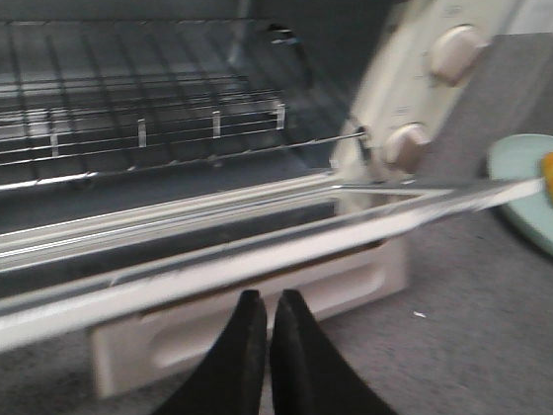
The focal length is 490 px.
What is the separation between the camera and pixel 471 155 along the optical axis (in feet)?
1.721

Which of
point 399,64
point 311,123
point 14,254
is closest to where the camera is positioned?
point 14,254

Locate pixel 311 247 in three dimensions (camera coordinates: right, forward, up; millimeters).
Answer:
(16, 220, -18)

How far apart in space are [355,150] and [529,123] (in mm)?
364

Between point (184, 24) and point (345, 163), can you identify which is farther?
point (184, 24)

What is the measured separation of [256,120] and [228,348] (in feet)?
1.211

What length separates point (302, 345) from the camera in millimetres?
87

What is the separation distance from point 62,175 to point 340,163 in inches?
7.92

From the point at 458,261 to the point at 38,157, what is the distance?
333mm

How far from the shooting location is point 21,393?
26.1cm

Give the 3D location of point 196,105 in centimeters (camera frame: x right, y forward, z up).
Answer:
(-7.1, 42.3, 9.0)

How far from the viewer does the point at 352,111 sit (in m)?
0.355

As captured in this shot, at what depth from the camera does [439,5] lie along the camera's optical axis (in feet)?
0.906

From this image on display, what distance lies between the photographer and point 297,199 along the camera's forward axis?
34.6 centimetres

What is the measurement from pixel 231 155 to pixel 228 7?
157mm

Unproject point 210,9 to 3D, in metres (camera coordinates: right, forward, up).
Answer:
(-0.059, 0.434, 0.179)

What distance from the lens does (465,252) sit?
16.21 inches

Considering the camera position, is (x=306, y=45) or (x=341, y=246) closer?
(x=341, y=246)

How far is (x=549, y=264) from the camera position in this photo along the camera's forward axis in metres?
0.423

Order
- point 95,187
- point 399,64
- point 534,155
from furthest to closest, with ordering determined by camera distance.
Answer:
1. point 534,155
2. point 95,187
3. point 399,64

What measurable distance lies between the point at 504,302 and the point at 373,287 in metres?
0.122

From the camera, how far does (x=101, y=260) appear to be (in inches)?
11.21

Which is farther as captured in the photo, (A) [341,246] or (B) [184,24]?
(B) [184,24]
